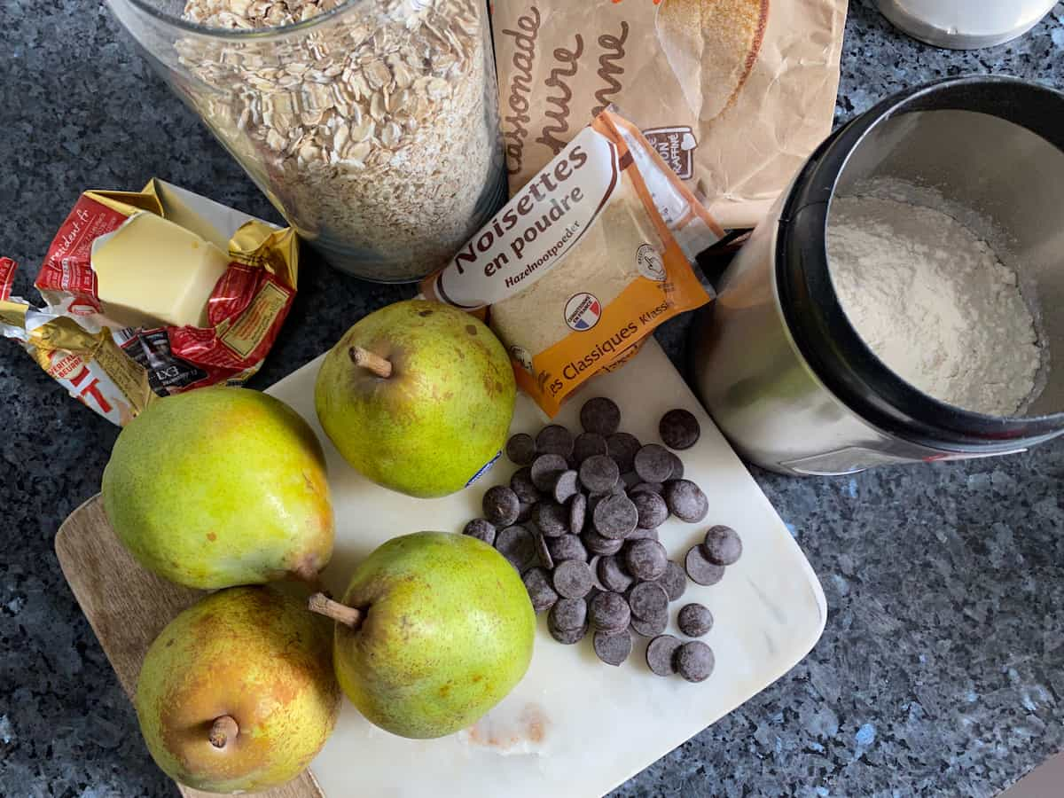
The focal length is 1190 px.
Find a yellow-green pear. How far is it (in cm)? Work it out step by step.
Pixel: (222, 489)
Edge pixels: (108, 462), (332, 520)
Apparent size = √((332 − 108)² + (520 − 462)²) = 231 px
Physical size ≈ 8.7 cm
Distance from the camera = focal length × physical size / apparent size = 1190 × 8.7 / 231 = 44.8 cm
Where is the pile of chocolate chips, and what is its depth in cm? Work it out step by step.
Pixel: (606, 535)
Edge pixels: (544, 426), (692, 680)
Apparent size = √((692 − 544)² + (680 − 426)²) = 294 px
Physical size ≈ 12.6 cm
Distance from the camera = focal length × physical size / apparent size = 1190 × 12.6 / 294 = 51.0 cm
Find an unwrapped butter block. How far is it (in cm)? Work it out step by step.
Pixel: (155, 273)
Edge pixels: (92, 265), (217, 281)
Apparent size = √((217 − 92)² + (281 − 265)²) = 126 px
Physical size ≈ 5.4 cm
Distance from the camera = focal length × physical size / apparent size = 1190 × 5.4 / 126 = 51.0 cm
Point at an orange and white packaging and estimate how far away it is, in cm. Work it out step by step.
Pixel: (583, 261)
Edge pixels: (506, 348), (668, 167)
Apparent size = √((668 − 506)² + (348 − 167)²) = 243 px
Physical size ≈ 10.0 cm
Distance from the camera = focal length × physical size / apparent size = 1190 × 10.0 / 243 = 49.0 cm
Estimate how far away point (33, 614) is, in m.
0.544
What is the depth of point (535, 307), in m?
0.501
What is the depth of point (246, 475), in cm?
44.1
